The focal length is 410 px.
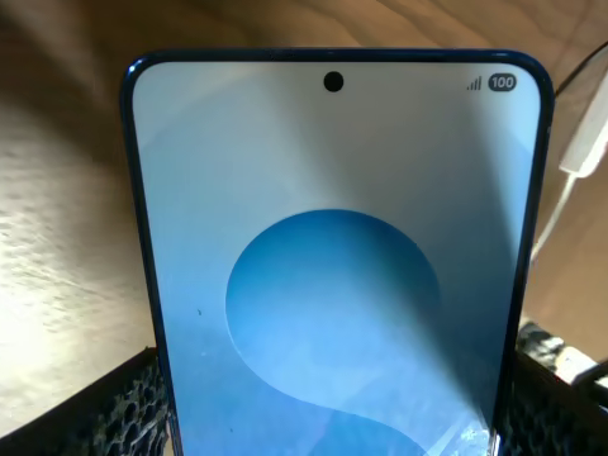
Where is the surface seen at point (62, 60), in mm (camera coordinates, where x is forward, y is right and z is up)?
(107, -60, 42)

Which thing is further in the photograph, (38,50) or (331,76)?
(38,50)

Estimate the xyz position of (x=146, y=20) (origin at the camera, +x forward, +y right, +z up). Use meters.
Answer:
(0.114, -0.042, 0.056)

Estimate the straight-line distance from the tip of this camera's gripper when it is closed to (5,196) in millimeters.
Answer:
98

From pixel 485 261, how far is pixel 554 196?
18.20 inches

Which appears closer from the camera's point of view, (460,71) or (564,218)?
(460,71)

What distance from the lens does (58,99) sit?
0.365ft

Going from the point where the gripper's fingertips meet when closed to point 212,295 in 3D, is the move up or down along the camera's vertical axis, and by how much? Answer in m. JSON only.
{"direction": "up", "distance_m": 0.020}

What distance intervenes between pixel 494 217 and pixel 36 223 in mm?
122

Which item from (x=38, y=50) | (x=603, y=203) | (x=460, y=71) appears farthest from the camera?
(x=603, y=203)

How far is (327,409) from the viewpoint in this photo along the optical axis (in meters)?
0.088

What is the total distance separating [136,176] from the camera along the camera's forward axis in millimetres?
77

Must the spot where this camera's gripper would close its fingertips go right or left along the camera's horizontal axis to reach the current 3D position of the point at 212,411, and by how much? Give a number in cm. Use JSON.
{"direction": "left", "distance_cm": 2.7}

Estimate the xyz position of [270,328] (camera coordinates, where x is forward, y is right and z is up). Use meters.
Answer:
(0.084, -0.007, -0.020)

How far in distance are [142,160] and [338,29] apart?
0.110m

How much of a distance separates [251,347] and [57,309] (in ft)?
0.295

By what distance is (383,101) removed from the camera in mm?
68

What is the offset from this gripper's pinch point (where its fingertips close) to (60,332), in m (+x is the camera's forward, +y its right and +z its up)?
(0.051, -0.090, -0.002)

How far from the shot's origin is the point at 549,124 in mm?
67

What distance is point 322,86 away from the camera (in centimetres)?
6.9

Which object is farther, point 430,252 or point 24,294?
point 24,294

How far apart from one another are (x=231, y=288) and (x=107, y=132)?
0.071 meters

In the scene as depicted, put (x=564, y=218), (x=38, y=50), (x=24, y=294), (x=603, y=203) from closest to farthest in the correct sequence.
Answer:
1. (x=38, y=50)
2. (x=24, y=294)
3. (x=564, y=218)
4. (x=603, y=203)

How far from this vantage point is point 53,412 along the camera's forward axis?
0.068m

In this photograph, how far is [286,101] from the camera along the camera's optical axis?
7.0 centimetres

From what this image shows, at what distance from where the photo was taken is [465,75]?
2.58 inches
